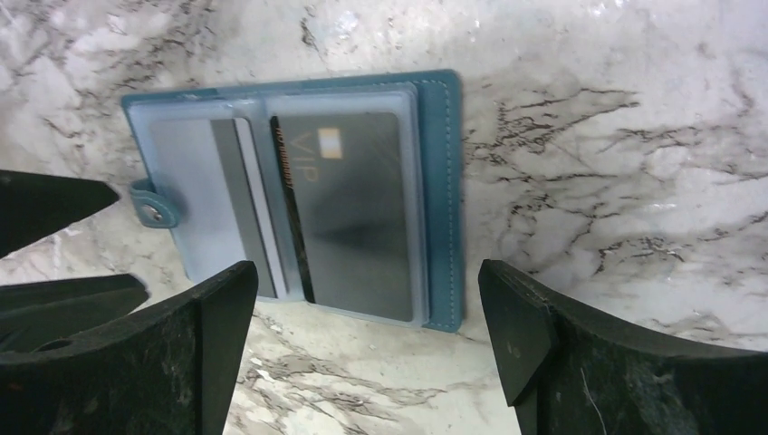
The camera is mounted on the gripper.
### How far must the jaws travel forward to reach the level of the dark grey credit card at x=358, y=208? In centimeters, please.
1.9cm

